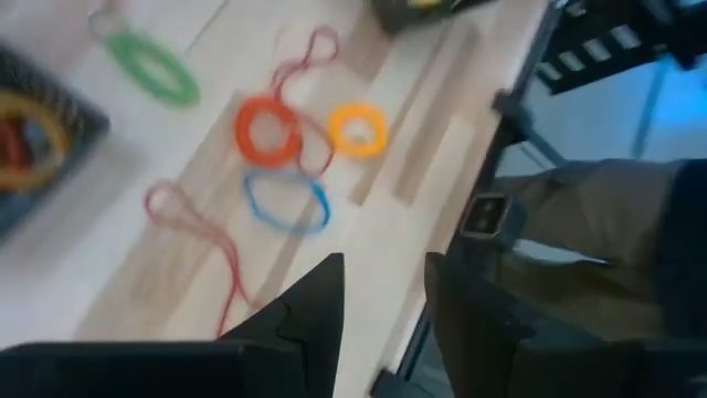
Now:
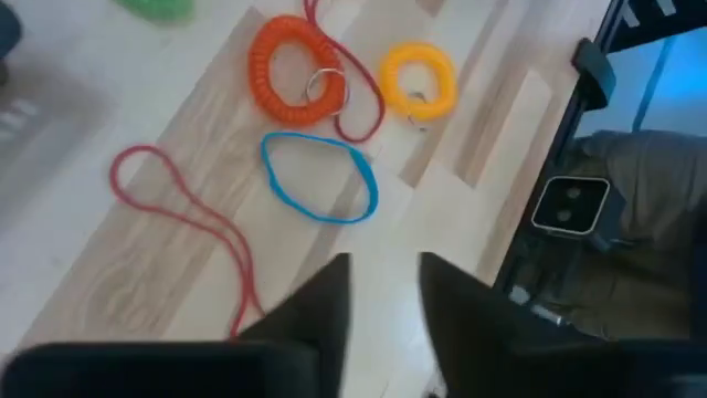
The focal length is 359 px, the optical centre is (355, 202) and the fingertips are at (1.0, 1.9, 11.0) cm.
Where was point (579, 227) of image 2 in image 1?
[491, 231]
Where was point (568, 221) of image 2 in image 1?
[485, 227]
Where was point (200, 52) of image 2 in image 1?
[203, 123]
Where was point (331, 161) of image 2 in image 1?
[296, 189]
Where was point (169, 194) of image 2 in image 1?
[183, 214]
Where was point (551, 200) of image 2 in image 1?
[475, 213]
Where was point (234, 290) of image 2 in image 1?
[226, 282]
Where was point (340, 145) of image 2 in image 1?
[302, 178]
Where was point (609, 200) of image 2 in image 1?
[511, 211]
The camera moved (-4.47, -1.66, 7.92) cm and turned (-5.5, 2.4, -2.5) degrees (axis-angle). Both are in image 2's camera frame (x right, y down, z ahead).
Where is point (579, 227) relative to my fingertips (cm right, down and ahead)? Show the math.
In image 1: (491, 231)
Lens distortion: small
With the camera's turn undone = (491, 231) rotated by (5.5, -2.4, 2.5) degrees = (473, 202)
Shift in x = 473 - 579 = -106 px
Pixels from centre = 473 - 355 = 118 px
Depth = (focal length × move right - pixels from centre × move ahead) / shift = (359 × (-4.47) - 118 × 7.92) / (-106) = (-1604.73 - 934.56) / (-106) = -2539.29 / (-106) = 24.0 cm
Right of the camera = (x - centre x) × depth / focal length = (579 - 355) × 24.0 / 359 = 15.0 cm
Down from the camera = (y - centre y) × depth / focal length = (227 - 202) × 24.0 / 359 = 1.7 cm
From the fingertips = (right, down, depth) - fingertips = (15.0, 1.7, 24.0) - (1.0, 1.9, 11.0) = (14.0, -0.2, 13.0) cm
Would closing now pinch that exact spot? no
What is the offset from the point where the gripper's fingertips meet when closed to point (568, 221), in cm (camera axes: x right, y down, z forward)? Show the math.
In image 1: (485, 227)
Lens distortion: small
With the camera's turn undone = (485, 227) rotated by (5.5, -2.4, 2.5) degrees = (467, 198)
Shift in x = 467 - 568 = -101 px
Pixels from centre = 467 - 355 = 112 px
Depth = (focal length × move right - pixels from centre × move ahead) / shift = (359 × (-4.47) - 112 × 7.92) / (-101) = (-1604.73 - 887.04) / (-101) = -2491.77 / (-101) = 24.7 cm
Right of the camera = (x - centre x) × depth / focal length = (568 - 355) × 24.7 / 359 = 14.7 cm
Down from the camera = (y - centre y) × depth / focal length = (221 - 202) × 24.7 / 359 = 1.3 cm
From the fingertips = (right, down, depth) - fingertips = (14.7, 1.3, 24.7) - (1.0, 1.9, 11.0) = (13.7, -0.6, 13.7) cm
Would closing now pinch that exact spot? no
